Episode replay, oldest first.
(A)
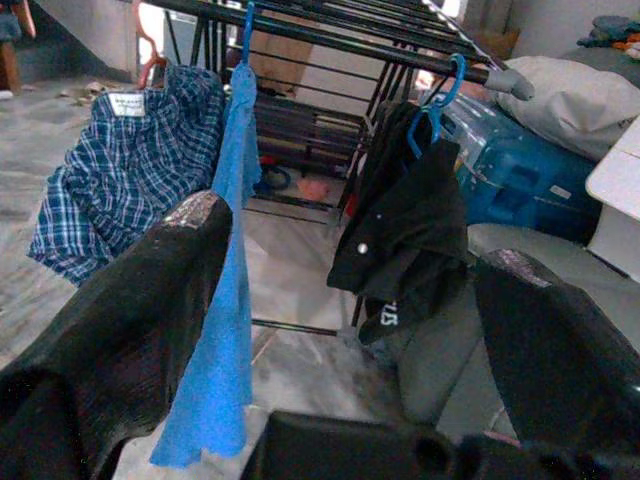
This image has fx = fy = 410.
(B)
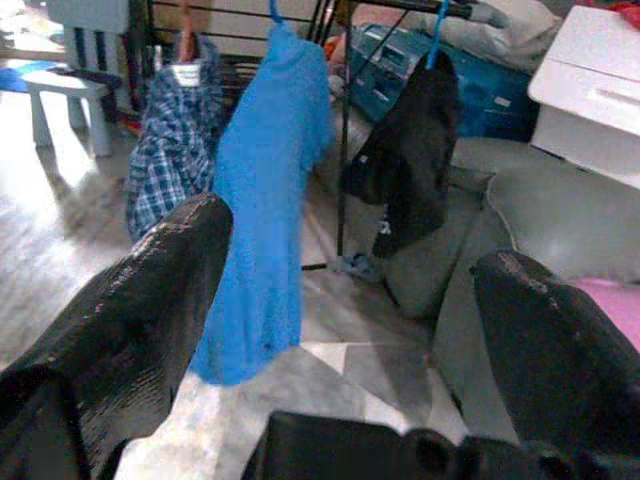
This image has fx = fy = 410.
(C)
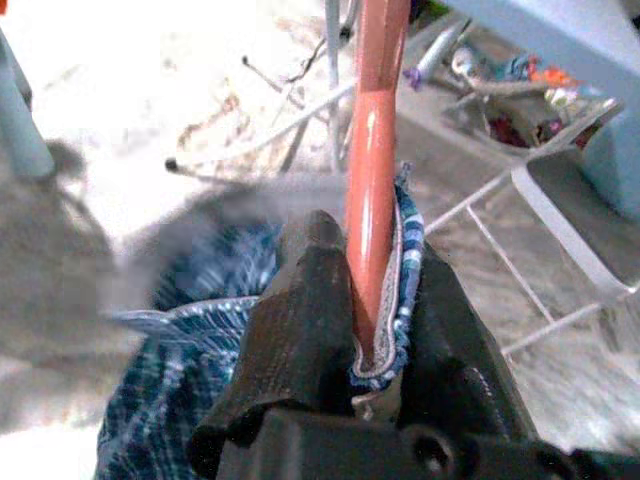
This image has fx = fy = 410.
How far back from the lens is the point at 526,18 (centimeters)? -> 49.7
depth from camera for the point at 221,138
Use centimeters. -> 113.1
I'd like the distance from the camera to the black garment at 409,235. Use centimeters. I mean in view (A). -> 54.5
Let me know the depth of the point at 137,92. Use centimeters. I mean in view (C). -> 110.1
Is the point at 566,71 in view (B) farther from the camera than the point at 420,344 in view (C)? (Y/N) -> Y
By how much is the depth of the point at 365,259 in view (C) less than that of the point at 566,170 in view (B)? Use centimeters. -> 76.7
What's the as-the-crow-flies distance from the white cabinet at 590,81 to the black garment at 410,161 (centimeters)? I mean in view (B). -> 48.5
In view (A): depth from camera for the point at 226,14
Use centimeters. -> 45.7
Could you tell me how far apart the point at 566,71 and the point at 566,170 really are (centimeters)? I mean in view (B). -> 20.2
